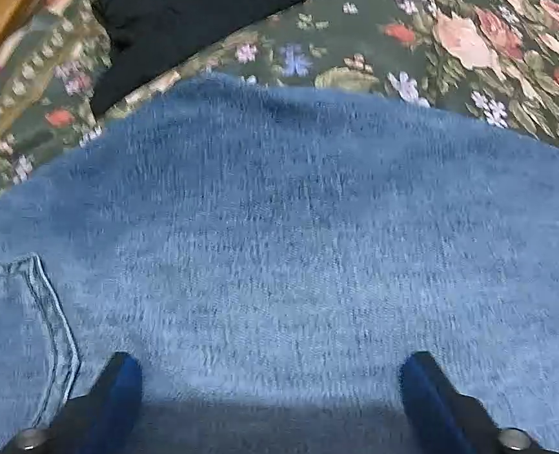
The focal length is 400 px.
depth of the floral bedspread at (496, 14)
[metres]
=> 0.290 metres
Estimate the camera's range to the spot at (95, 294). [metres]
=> 0.124 metres
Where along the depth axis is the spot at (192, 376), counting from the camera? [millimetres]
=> 104 millimetres
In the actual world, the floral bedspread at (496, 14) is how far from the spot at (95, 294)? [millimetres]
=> 383 millimetres
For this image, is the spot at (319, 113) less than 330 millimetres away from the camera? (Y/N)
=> Y
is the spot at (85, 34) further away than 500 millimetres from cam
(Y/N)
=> N
